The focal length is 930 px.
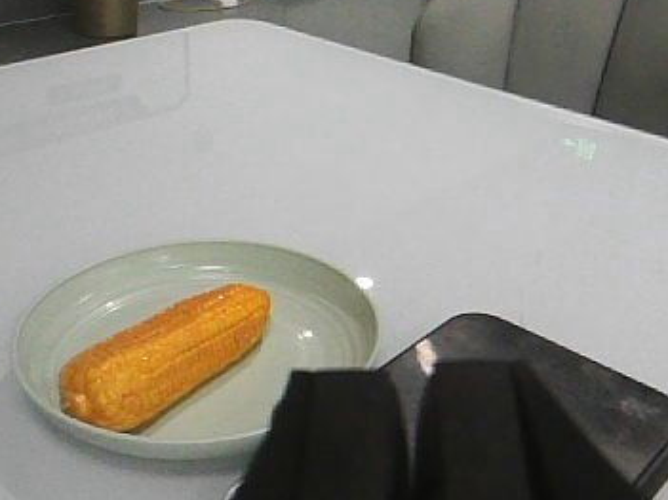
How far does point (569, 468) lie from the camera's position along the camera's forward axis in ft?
0.292

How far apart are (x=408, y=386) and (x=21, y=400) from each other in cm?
20.5

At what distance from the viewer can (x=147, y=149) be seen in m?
0.821

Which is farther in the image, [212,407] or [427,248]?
[427,248]

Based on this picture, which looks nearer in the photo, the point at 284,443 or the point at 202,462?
the point at 284,443

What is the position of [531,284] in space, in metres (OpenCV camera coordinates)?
(0.136, 0.024, 0.638)

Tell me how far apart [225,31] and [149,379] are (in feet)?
2.531

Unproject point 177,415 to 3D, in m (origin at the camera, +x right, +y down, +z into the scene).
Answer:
(-0.079, 0.084, 0.493)

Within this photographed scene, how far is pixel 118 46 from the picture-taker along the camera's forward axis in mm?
1085

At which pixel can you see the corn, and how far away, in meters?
(164, 352), 0.482 meters

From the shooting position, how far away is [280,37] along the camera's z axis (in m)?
1.152

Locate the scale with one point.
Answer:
[587,413]

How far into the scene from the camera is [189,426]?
1.593 feet

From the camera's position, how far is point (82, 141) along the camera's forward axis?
0.828 m

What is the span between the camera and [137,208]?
71.7cm

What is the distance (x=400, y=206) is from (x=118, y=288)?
244 millimetres

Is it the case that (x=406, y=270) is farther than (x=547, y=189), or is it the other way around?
(x=547, y=189)

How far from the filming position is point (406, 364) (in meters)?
0.486

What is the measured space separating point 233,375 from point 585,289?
10.08 inches
